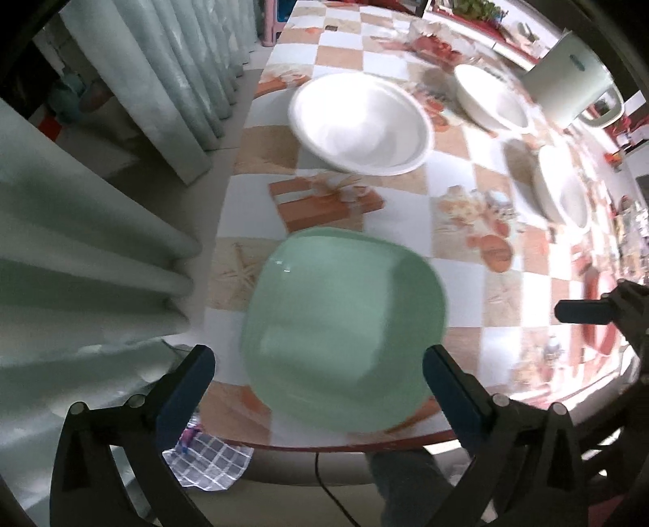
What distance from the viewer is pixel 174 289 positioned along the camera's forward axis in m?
0.621

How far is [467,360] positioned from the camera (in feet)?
0.641

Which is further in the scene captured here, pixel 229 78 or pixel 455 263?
pixel 229 78

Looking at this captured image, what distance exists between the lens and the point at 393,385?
18.3 centimetres

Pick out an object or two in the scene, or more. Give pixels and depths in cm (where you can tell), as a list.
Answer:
- checked cloth [207, 458]: 46.4 cm
- white jug [568, 81]
- green square plate [345, 324]: 19.2 cm
- large white bowl [360, 121]: 22.2 cm

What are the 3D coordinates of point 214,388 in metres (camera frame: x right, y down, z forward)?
(-0.087, 0.095, 0.182)

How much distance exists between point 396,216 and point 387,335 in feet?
0.338

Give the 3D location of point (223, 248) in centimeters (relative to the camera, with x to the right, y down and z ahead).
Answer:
(-8.0, -2.3, 19.8)

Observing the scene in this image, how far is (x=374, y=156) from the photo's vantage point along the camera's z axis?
0.218 meters

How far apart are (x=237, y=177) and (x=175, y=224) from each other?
0.712 metres

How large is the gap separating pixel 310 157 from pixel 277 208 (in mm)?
59

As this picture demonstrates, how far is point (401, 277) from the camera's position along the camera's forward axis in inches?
7.50

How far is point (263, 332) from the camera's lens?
0.619ft

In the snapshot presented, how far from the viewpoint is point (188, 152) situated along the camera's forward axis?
2.061 feet

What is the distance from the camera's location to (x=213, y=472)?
0.442m

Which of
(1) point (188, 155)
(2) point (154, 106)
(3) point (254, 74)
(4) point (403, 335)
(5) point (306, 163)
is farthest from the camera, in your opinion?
(3) point (254, 74)

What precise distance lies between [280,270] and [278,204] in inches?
2.33

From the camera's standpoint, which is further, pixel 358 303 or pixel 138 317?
pixel 138 317
